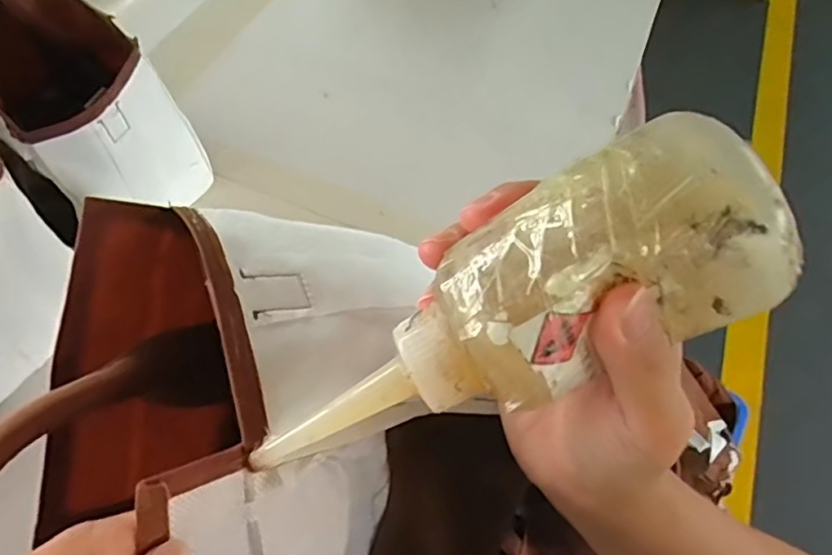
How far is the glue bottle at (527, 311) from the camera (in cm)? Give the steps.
Endpoints: (250, 465), (801, 237)
Actual span: about 17.9 cm
Apparent span = sqrt((801 - 250)^2 + (465 - 237)^2) = 596 px
Focal length: about 600 px
Depth = focal length * actual span / apparent span = 600 * 17.9 / 596 = 18.0 cm
